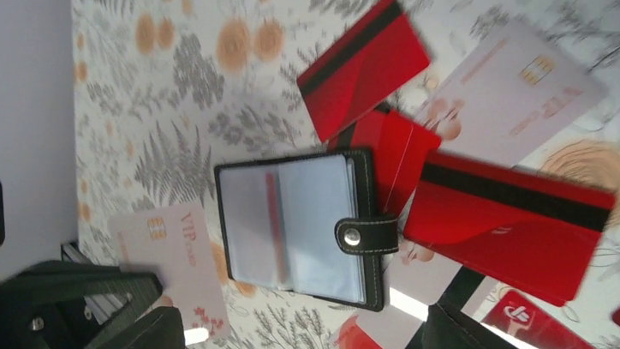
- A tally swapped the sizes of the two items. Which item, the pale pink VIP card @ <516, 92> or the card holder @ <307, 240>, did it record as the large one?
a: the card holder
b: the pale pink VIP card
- b
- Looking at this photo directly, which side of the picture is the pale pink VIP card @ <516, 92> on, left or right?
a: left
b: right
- b
